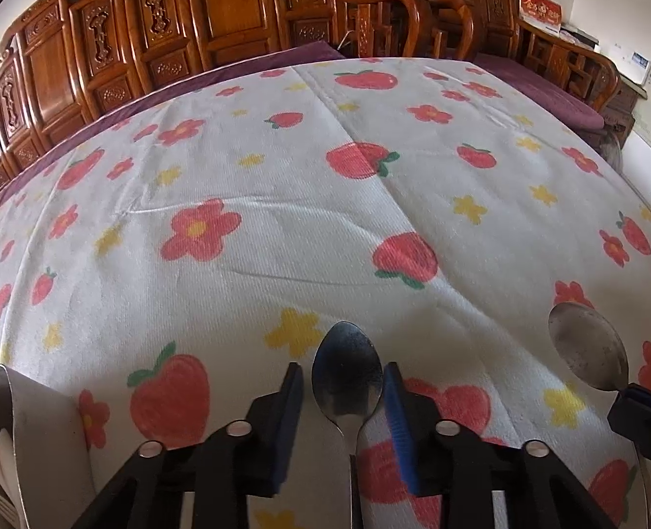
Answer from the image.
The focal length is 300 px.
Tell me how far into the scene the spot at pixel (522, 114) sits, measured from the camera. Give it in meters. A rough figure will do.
0.29 meters.
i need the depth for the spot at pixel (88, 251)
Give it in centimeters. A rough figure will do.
19 centimeters.
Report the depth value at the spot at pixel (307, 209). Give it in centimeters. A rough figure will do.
19 centimeters.
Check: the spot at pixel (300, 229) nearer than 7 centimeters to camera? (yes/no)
No.
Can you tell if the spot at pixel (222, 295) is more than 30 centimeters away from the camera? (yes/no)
No.
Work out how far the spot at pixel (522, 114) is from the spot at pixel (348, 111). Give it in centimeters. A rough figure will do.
23 centimeters.
